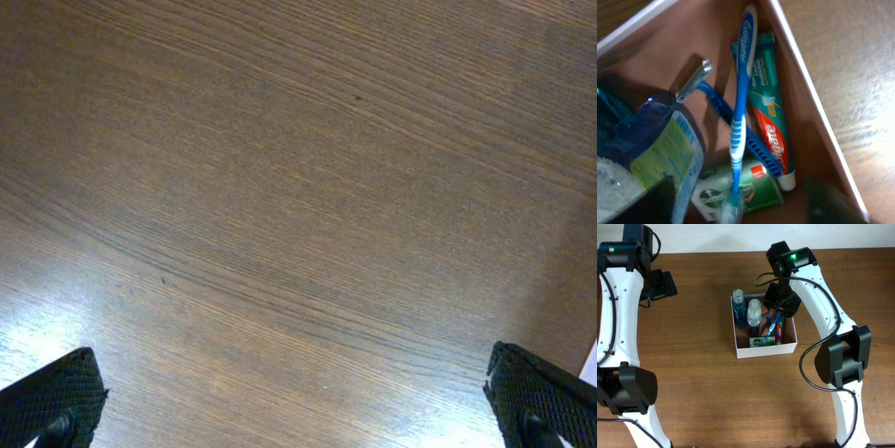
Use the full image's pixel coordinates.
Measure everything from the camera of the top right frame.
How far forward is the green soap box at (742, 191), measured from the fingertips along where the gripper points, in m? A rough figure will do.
0.07m
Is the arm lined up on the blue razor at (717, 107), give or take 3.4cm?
yep
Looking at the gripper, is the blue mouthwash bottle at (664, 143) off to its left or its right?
left
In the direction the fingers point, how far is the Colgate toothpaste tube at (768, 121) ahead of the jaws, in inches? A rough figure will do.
3in
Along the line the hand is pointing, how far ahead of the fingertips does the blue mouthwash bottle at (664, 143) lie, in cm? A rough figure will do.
4cm
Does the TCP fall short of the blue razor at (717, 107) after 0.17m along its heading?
nope
